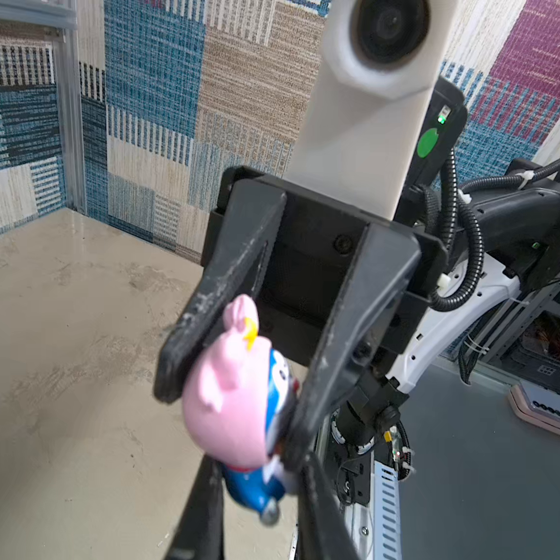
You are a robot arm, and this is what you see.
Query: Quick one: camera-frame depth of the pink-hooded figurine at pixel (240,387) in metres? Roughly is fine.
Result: 0.07
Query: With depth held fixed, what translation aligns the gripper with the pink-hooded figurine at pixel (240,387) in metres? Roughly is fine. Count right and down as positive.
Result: [-0.01, -0.04]
